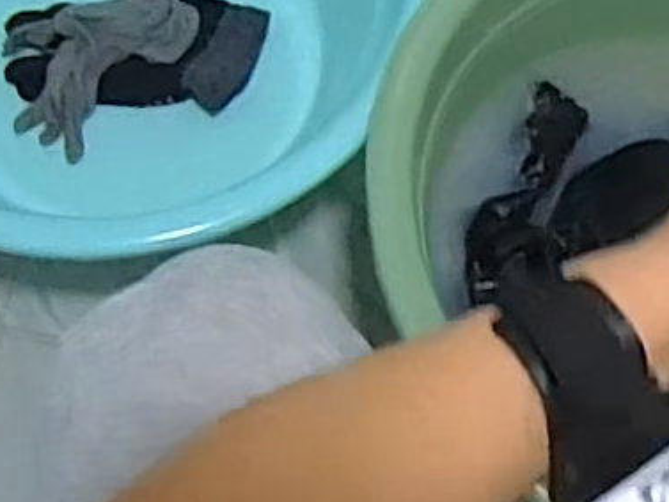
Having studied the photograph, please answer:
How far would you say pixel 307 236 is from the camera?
2.788 feet

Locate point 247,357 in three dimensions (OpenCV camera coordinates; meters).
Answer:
(-0.028, 0.034, 0.342)

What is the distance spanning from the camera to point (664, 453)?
314mm

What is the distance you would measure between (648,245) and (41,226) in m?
0.477

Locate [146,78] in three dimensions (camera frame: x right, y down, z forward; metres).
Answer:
(-0.159, -0.145, 0.884)

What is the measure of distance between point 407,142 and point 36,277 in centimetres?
33.1

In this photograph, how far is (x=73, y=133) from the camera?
0.870 metres

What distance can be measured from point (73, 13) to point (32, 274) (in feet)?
0.745

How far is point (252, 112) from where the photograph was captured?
0.916 meters

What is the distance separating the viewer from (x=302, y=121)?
3.004 feet

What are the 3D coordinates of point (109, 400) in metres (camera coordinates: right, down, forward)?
(-0.075, 0.049, 0.352)

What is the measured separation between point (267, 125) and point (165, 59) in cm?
10.4

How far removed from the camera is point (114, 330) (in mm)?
370

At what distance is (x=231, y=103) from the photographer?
912mm

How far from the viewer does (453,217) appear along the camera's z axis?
0.810 meters

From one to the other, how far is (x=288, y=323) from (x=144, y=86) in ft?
1.863

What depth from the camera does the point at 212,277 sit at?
365 millimetres
